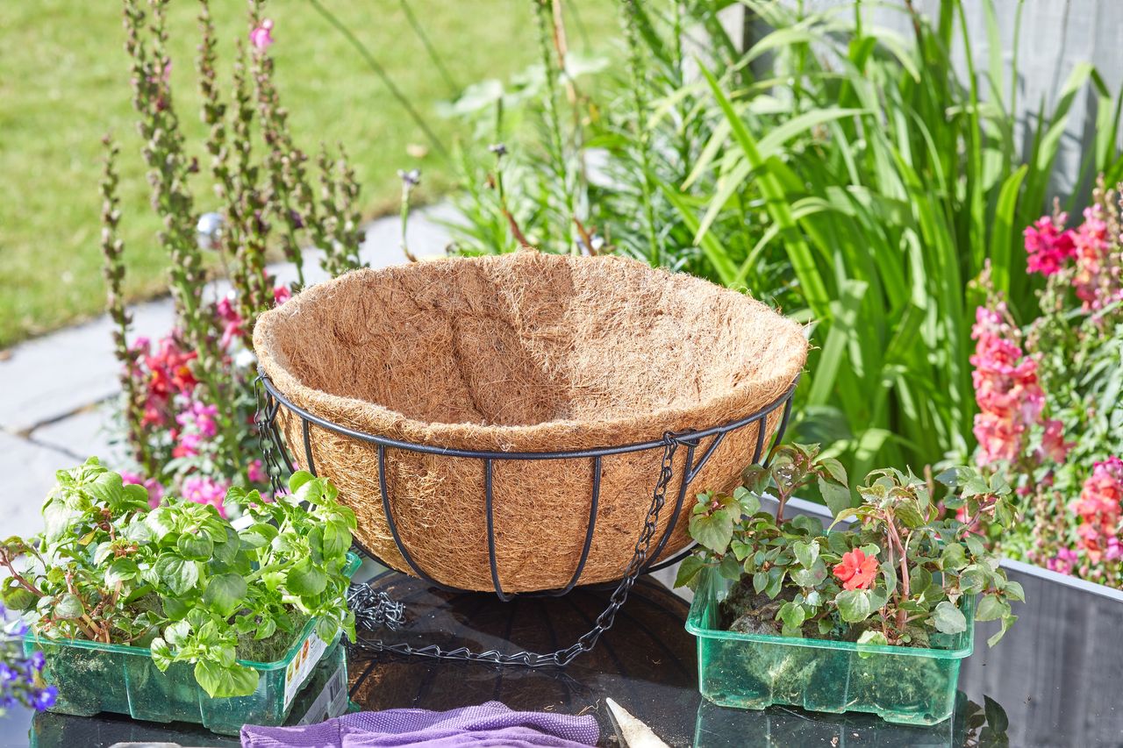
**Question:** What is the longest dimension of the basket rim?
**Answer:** Estimated 31.1 centimetres.

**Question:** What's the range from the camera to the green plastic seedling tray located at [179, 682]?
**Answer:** It's roughly 104.7 centimetres from the lens.

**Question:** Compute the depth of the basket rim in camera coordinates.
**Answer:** I'd estimate 101.8 centimetres.

